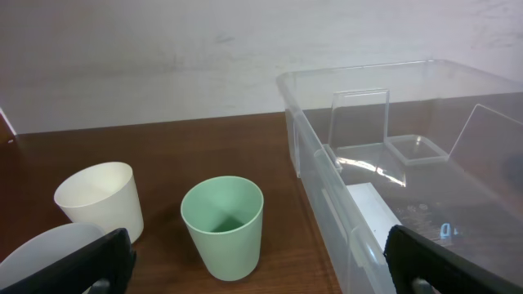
I need to line up with the white cup seen at [102, 184]. How far sideways?
=> 0.196m left to line up with the white cup seen at [102, 184].
In image terms, is the green cup seen at [222, 204] left of the end effector? Answer yes or no.
=> Yes.
how far is the green cup seen at [222, 204] in front of gripper along the direction its pointing
=> I'd say 0.163m.
